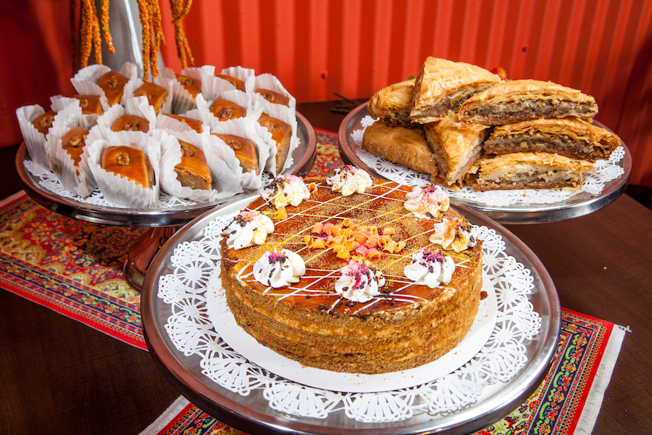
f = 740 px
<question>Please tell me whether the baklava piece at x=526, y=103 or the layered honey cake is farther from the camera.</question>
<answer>the baklava piece</answer>
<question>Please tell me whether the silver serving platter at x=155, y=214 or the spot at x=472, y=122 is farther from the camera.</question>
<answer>the spot at x=472, y=122</answer>
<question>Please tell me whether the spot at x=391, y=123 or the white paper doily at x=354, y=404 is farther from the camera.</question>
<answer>the spot at x=391, y=123</answer>
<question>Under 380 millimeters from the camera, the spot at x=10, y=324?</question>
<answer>nope</answer>
